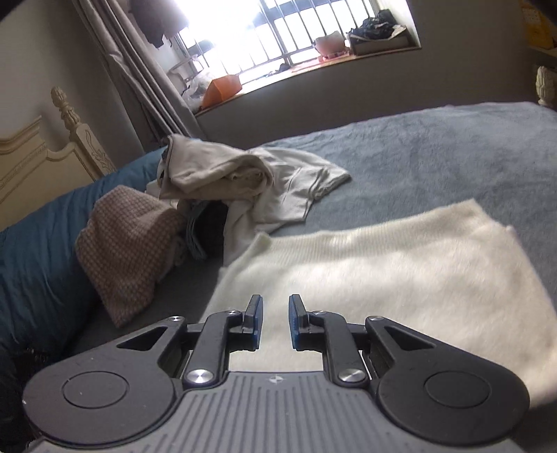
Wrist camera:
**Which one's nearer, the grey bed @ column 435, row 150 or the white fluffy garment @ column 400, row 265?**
The white fluffy garment.

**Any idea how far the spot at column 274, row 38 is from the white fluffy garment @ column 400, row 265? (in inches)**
~81.7 in.

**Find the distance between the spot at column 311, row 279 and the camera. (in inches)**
~13.5 in.

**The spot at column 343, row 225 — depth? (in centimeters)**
~42.5 cm.

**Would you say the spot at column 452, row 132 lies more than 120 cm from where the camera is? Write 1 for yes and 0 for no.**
0

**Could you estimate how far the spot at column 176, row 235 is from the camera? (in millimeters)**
~530 mm.

